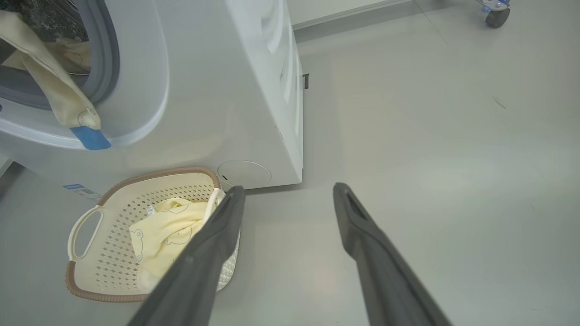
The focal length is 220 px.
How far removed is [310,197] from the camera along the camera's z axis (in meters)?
0.51

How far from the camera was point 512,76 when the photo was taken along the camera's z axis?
552 millimetres

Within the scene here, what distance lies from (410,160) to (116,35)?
54.9cm

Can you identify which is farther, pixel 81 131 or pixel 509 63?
pixel 509 63

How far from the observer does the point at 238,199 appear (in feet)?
0.33

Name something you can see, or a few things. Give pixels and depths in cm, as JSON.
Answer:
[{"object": "washing machine", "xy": [217, 90], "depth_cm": 29.9}]

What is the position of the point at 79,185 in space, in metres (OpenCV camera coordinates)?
(-0.519, 0.012, 0.535)

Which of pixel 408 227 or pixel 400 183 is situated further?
pixel 400 183

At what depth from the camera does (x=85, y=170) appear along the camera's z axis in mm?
476

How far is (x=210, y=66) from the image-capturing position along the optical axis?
271 millimetres

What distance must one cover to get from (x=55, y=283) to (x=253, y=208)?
0.58 m

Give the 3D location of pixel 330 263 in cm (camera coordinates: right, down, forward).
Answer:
(7.4, 15.7, 42.6)

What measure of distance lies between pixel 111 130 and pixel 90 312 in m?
0.43

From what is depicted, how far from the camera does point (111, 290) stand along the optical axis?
1.373ft

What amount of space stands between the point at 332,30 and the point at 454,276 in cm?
94.7

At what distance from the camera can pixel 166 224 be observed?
0.48 m

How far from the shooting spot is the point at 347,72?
2.402ft

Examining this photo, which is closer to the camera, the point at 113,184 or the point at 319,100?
the point at 113,184
